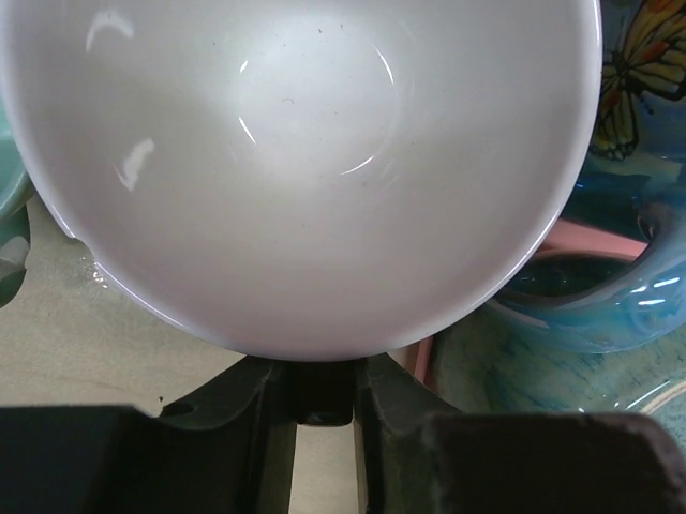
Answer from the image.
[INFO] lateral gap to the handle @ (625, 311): right 0.066 m
